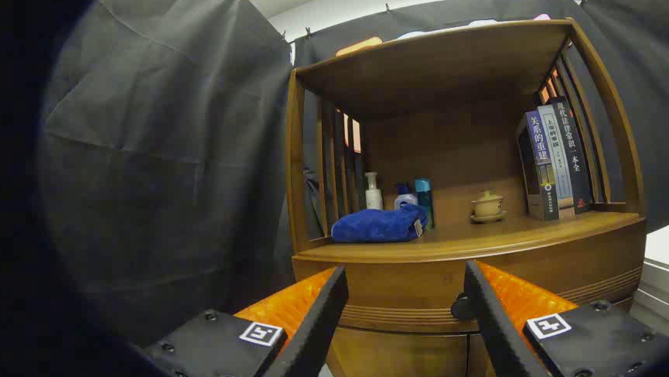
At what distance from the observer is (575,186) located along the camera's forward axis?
0.309 m

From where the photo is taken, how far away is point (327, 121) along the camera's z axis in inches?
22.70

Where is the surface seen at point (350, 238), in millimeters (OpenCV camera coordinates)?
(29, 116, 493)

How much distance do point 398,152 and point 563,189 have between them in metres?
0.469

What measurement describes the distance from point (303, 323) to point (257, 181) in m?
0.841

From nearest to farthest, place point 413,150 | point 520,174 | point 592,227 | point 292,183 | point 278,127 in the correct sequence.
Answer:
point 592,227 < point 292,183 < point 520,174 < point 413,150 < point 278,127

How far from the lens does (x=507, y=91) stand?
1.626 feet

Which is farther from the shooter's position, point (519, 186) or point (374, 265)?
point (519, 186)

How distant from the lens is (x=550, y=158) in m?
0.338

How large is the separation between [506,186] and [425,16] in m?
0.867

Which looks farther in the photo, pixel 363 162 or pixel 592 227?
pixel 363 162

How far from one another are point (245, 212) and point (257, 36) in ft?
2.642

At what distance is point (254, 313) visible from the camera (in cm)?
9.4

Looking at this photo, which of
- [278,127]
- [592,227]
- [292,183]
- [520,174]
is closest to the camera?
[592,227]

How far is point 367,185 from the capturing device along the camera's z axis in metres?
0.696

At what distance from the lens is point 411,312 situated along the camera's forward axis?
0.318 metres

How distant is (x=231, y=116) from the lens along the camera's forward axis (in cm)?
78.8

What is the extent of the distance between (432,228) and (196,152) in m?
0.720

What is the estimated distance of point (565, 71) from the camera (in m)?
0.292

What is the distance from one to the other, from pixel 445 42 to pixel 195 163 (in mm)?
736

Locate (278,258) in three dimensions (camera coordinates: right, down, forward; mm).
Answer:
(-225, 302, 904)

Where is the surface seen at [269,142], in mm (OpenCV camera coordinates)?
(-263, -197, 944)

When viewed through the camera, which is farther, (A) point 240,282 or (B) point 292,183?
(A) point 240,282
